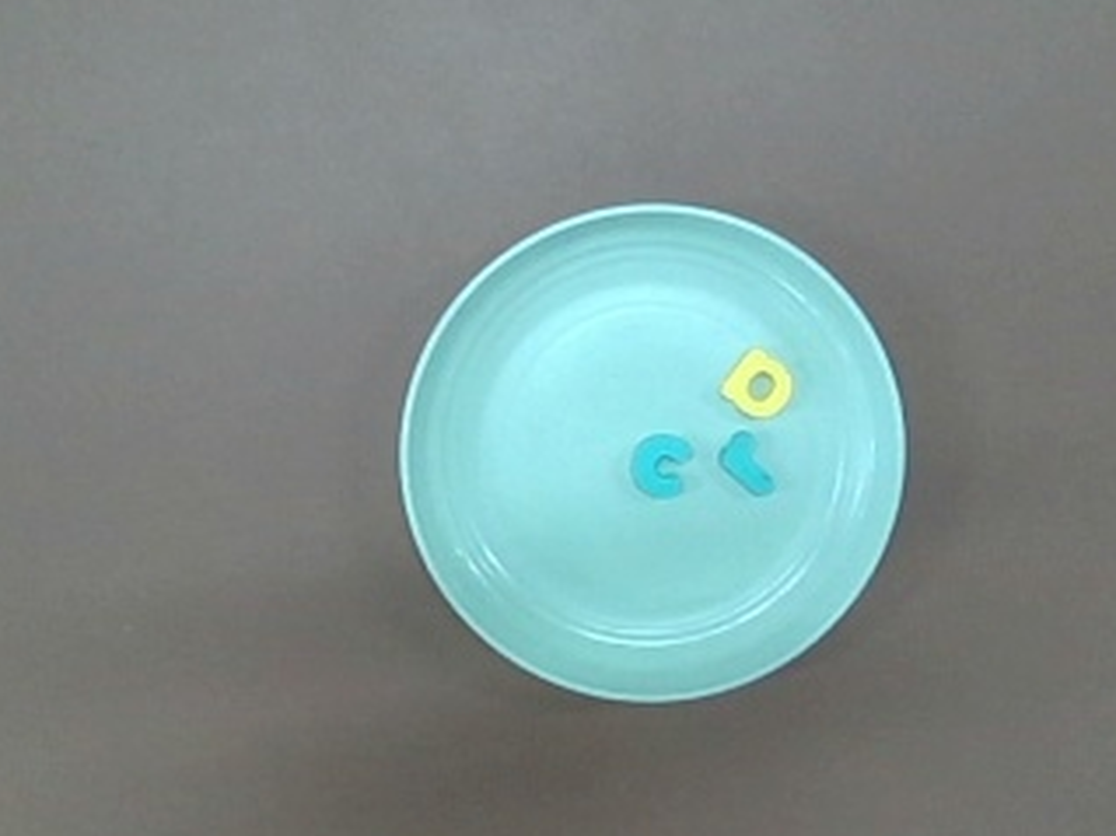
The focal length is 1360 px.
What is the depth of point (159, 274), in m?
0.54
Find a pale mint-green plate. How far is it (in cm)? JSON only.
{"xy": [673, 568], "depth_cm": 55.7}
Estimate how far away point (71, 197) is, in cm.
53.3
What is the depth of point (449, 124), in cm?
53.0
